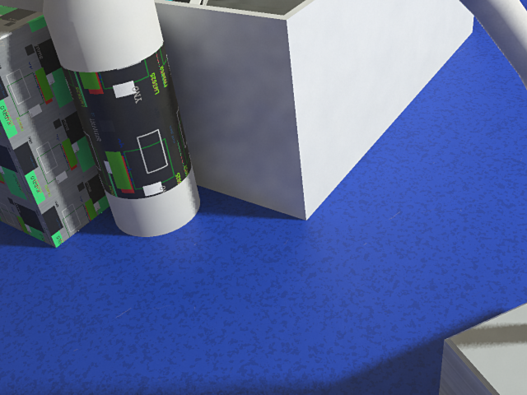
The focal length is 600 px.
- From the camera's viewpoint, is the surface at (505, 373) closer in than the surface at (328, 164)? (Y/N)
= Y
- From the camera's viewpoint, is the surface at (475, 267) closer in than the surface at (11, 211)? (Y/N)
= Y
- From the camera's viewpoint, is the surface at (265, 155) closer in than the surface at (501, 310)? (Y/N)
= N
